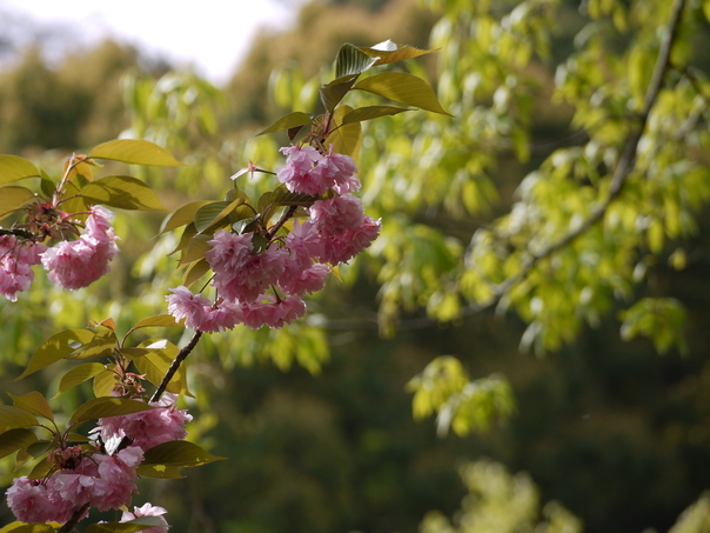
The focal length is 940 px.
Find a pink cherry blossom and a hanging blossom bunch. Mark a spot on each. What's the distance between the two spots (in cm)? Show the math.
Pink cherry blossom: pixel (146, 425), depth ~ 57.5 cm
Hanging blossom bunch: pixel (282, 257), depth ~ 53.9 cm
Offset in the image plane ~ 13.2 cm
Depth offset = 57.5 - 53.9 = 3.6 cm
Distance = sqrt(offset in the image plane**2 + depth offset**2) = sqrt(13.2**2 + 3.6**2) = 13.7 cm
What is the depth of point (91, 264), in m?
0.613
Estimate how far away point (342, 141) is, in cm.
59.3
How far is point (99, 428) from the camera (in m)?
0.577
